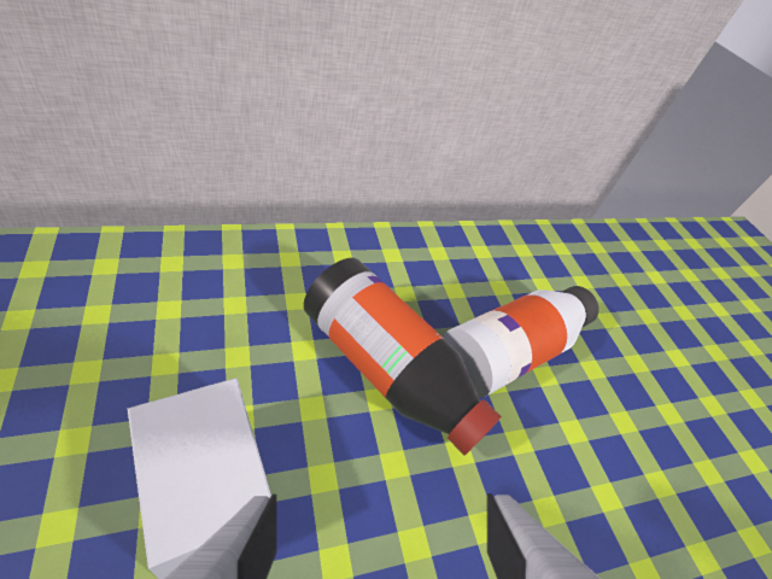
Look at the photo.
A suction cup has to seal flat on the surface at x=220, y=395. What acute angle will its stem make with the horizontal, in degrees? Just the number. 90
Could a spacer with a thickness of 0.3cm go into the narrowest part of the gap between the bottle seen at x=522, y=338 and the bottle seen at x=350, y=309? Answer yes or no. Yes
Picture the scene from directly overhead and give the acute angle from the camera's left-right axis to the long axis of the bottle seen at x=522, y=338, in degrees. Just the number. 33
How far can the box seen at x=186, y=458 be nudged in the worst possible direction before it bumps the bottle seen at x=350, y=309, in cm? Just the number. 6.3
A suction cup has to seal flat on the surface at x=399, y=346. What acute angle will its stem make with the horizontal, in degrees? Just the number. 64
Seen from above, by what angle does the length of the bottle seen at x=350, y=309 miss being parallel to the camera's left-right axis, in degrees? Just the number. 46
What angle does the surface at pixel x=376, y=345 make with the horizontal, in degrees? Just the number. 47
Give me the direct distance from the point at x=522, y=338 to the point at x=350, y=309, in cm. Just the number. 10.6
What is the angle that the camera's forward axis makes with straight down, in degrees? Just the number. 42
